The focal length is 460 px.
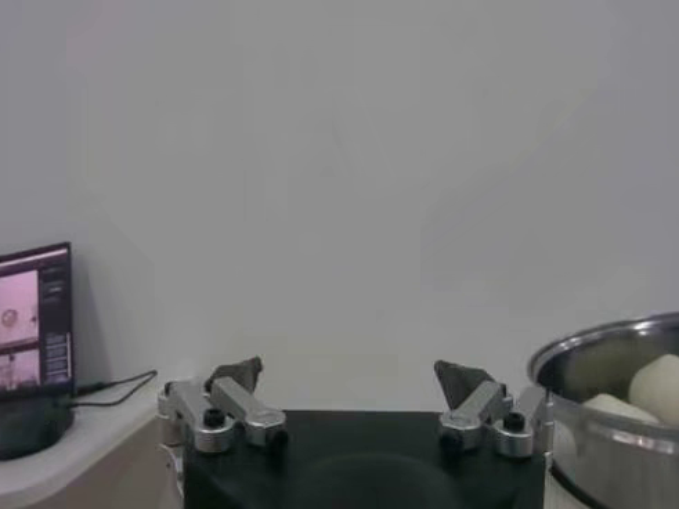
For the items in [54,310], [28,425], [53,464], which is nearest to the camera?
[53,464]

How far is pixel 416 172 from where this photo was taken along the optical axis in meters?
0.681

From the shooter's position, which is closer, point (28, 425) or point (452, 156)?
point (28, 425)

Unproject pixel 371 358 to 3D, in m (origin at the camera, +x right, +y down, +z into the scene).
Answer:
(0.049, 0.160, 0.699)

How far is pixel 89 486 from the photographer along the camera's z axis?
2.072 feet

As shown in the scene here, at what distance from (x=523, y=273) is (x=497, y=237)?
0.064m

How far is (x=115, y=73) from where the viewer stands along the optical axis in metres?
0.753

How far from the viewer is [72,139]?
76.9 cm

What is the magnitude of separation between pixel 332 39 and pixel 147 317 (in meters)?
0.536

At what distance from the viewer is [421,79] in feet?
2.216

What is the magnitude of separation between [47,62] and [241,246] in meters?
0.472

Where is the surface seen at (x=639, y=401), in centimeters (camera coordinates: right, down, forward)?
(27.7, 13.6, 41.9)

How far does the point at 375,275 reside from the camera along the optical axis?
695 mm

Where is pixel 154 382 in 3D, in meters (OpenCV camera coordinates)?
(-0.296, 0.204, 0.718)

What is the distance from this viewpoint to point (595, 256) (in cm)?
64.2

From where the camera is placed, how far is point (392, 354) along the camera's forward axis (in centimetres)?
69.3

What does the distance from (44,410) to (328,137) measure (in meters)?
0.523

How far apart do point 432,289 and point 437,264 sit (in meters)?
0.038

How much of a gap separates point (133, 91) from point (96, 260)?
0.290 meters

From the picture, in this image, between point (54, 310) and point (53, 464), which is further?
point (54, 310)

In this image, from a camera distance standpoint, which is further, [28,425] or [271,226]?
[271,226]

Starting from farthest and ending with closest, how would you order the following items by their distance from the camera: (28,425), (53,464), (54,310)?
(54,310) → (28,425) → (53,464)

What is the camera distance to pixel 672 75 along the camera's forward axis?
619 mm
